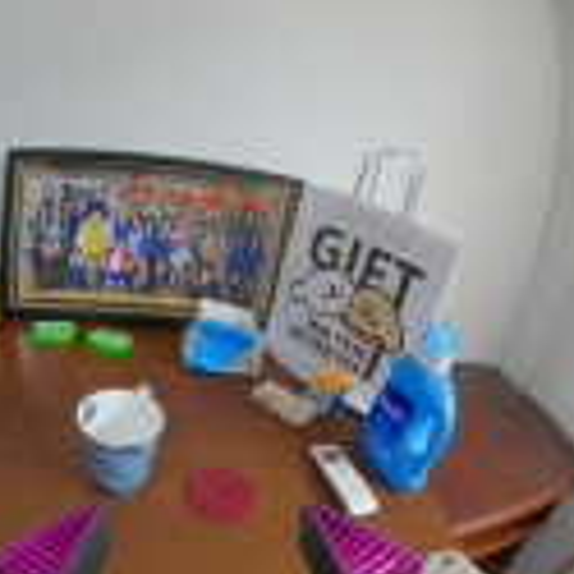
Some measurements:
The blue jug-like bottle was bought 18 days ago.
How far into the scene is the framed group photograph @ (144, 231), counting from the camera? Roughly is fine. approximately 76 centimetres
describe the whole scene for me A brown wooden table stands against a plain pale wall, with a framed picture and a bag propped up at the back. Smaller household items are spread out in front of them. Two purple and grey gripper jaws show at the bottom edge.
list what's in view A framed group photo, a gift bag, a blue jug-like bottle, a tissue pack, a paper cup, a red disc, a white remote, a puzzle cube, a patterned item and two green packets, all on a wooden table, plus the gripper's jaws.
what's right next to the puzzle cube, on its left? A small patterned item with a beige and pinkish look is just left of the cube.
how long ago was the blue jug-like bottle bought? It was bought 18 days ago.
